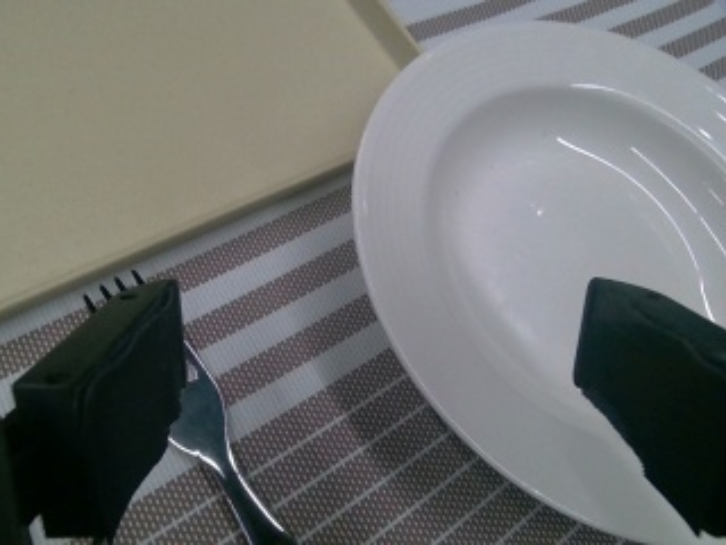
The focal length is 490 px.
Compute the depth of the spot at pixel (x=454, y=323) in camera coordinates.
I'd estimate 17.4 cm.
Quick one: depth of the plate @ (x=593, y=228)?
It's roughly 22.8 cm from the lens.
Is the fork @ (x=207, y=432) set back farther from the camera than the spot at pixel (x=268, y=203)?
No.
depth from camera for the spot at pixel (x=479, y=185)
Roughly 21.9 cm from the viewpoint.
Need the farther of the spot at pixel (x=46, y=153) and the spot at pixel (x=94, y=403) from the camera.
I think the spot at pixel (x=46, y=153).
